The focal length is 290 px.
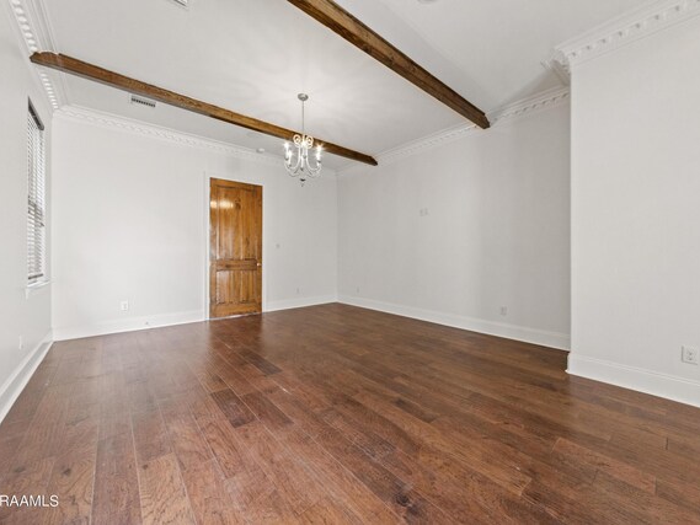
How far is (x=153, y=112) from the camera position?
3926mm

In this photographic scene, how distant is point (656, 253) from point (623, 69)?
62.9 inches

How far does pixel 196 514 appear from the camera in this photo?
1241 mm

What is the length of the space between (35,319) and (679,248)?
5.82m

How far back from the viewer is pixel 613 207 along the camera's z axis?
2.62 metres

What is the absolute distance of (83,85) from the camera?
326 cm

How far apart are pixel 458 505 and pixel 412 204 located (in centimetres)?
453

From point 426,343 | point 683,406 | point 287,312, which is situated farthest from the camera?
point 287,312

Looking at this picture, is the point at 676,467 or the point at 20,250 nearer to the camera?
the point at 676,467

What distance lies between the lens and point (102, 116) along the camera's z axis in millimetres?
3937

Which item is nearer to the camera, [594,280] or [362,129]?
[594,280]

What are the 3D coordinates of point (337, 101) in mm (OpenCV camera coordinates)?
(-164, -2030, 3692)

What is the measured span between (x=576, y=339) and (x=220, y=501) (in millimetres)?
3119

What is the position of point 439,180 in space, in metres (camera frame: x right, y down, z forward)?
(1.46, -1.35, 4.84)

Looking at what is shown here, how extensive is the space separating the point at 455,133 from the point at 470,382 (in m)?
3.68

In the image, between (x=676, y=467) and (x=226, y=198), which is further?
(x=226, y=198)

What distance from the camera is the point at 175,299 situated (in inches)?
183

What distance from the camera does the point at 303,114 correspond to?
159 inches

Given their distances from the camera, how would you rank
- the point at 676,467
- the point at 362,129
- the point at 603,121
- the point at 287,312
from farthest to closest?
the point at 287,312 > the point at 362,129 > the point at 603,121 > the point at 676,467

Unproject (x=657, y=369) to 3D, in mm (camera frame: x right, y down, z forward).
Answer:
(2468, 860, 2425)

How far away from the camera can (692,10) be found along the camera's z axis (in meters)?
2.28

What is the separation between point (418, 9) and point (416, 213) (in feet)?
10.4

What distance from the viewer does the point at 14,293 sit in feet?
7.40
